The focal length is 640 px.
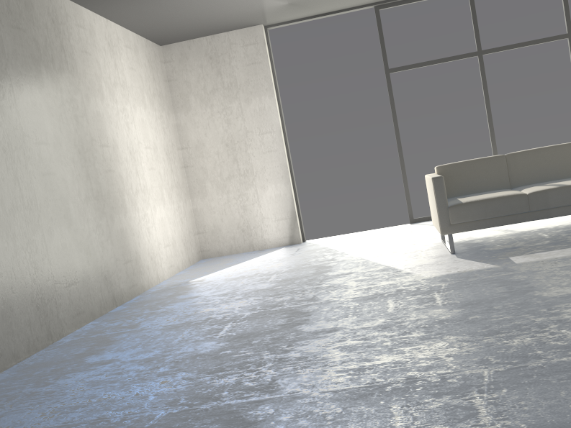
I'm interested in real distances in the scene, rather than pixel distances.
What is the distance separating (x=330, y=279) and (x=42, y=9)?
2900 mm

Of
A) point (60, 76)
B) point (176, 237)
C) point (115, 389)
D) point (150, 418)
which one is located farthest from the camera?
point (176, 237)

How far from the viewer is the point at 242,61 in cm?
724

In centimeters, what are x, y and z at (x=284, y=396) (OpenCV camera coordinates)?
(-1, 67, 234)

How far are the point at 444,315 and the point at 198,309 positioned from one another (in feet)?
6.27

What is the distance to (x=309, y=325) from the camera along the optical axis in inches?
132

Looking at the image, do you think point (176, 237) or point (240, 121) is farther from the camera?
point (240, 121)

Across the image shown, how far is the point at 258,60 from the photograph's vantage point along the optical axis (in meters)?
7.21

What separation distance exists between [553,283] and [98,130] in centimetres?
374

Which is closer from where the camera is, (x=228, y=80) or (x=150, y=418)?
(x=150, y=418)

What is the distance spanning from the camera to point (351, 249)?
19.8 ft

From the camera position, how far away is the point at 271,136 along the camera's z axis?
23.8ft

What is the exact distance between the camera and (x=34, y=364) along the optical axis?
363 cm

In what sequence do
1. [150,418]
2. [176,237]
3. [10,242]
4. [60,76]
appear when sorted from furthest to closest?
1. [176,237]
2. [60,76]
3. [10,242]
4. [150,418]

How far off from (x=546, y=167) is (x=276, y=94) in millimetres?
3264

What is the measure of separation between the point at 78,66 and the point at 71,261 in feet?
5.45

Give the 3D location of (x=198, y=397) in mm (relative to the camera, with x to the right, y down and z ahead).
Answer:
(-343, 724, 2516)

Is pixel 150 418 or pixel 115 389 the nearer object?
pixel 150 418

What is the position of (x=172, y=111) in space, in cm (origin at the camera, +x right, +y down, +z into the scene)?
(-129, -118, 738)

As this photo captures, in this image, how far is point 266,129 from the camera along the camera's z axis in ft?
23.8

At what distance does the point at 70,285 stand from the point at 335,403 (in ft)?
9.30

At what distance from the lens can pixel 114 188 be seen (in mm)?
5454

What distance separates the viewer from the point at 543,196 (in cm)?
459
